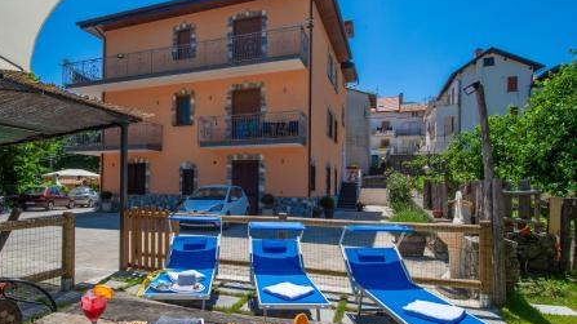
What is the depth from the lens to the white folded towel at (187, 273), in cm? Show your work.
Opposite edges: (168, 277), (204, 276)
True size across the line of sight ≈ 35.8 cm
Apparent size = √((204 - 168)² + (277 - 276)²) = 36 px
Focal length ≈ 370 px
Depth = focal length × true size / apparent size = 370 × 35.8 / 36 = 367.9 cm
